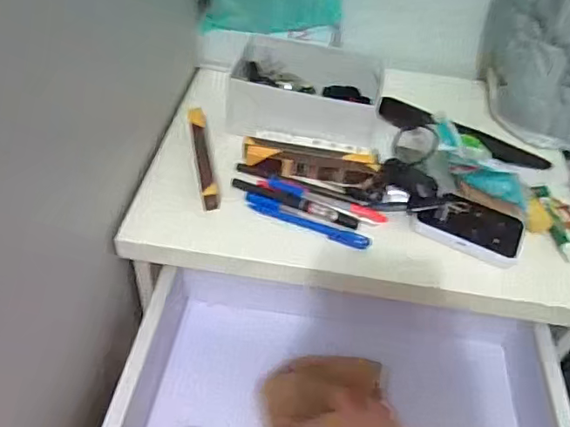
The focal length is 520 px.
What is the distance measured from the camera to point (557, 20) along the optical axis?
61.5cm

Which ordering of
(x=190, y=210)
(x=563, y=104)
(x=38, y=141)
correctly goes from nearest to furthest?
(x=38, y=141) → (x=190, y=210) → (x=563, y=104)

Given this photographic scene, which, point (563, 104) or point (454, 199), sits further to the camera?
point (563, 104)

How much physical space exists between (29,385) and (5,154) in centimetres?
20.1

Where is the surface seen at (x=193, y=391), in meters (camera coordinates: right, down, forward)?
(-0.098, 0.192, 0.561)

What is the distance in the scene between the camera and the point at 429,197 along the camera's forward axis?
0.530m

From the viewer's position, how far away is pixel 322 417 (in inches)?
18.77

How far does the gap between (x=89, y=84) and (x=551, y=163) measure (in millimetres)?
526

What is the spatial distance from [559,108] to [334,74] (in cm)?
27.9

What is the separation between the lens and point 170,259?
520 mm

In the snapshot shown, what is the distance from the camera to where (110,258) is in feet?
1.716

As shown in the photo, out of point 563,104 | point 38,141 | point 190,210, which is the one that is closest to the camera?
point 38,141

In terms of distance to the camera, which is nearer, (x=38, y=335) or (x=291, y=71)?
(x=38, y=335)

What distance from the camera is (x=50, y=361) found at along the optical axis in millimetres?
474

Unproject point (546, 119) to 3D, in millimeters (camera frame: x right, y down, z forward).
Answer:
(323, -116, 644)

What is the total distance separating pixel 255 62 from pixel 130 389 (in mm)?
404

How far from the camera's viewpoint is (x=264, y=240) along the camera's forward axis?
0.515m

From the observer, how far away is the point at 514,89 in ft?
2.149

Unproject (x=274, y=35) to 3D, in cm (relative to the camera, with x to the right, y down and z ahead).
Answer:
(-1.4, -22.2, 65.0)

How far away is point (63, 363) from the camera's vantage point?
484 mm

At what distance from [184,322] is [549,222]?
1.350ft

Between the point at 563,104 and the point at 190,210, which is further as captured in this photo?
the point at 563,104

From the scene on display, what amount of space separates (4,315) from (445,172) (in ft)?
1.440
